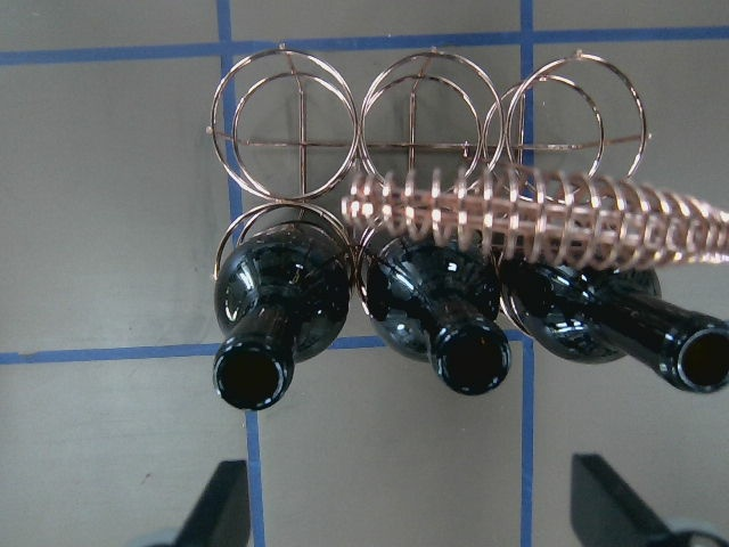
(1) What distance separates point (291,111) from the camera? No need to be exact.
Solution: about 17 in
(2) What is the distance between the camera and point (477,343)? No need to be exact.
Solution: about 7 in
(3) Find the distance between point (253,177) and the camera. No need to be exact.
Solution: about 17 in
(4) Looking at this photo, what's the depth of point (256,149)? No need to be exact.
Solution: about 17 in
